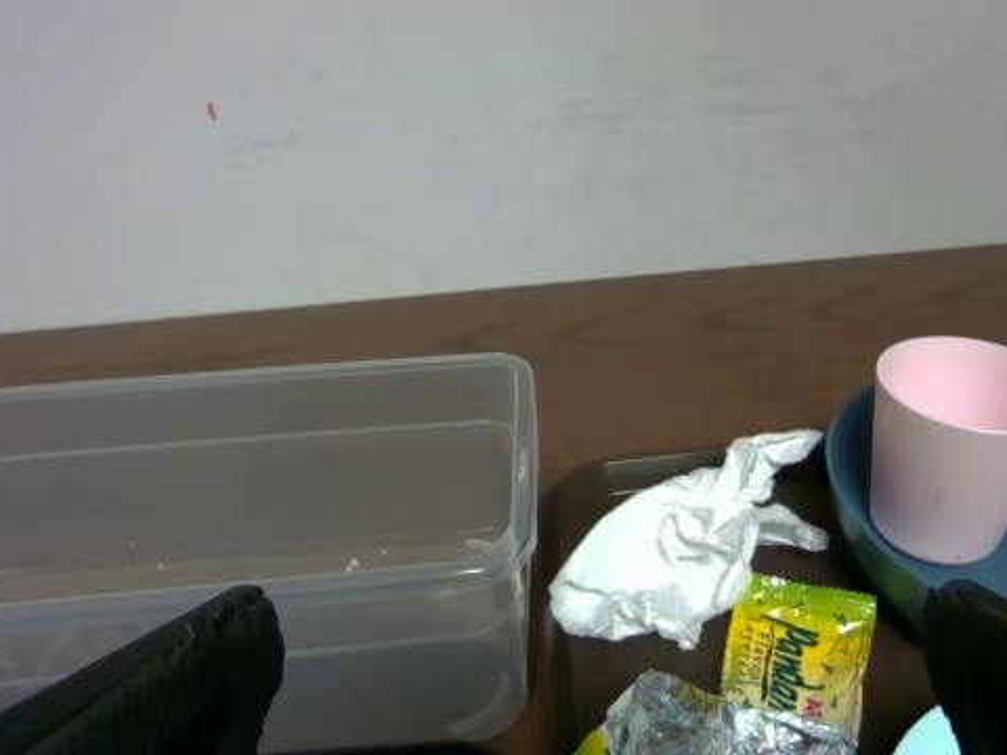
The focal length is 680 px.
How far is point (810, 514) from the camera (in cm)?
34.6
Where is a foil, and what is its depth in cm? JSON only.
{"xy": [668, 720], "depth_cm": 21.4}
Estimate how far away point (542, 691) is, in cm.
26.7
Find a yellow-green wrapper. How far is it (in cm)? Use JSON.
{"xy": [798, 636], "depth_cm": 28.2}
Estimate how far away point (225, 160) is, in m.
0.535
